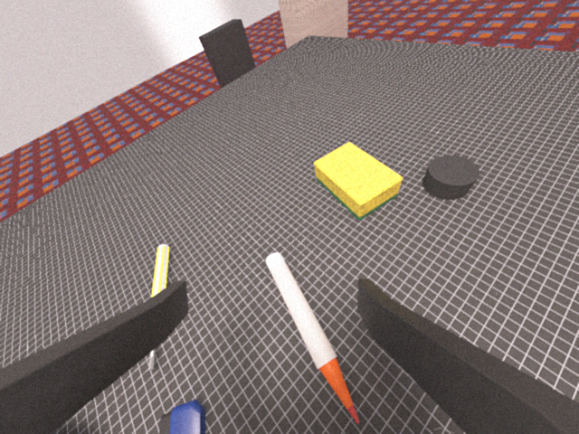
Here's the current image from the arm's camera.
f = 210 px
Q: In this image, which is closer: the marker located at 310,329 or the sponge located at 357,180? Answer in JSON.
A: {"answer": "marker"}
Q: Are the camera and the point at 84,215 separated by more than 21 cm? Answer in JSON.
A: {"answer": true}
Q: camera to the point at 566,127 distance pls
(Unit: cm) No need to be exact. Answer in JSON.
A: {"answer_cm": 24}
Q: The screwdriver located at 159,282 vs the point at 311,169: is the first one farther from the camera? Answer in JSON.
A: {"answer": false}
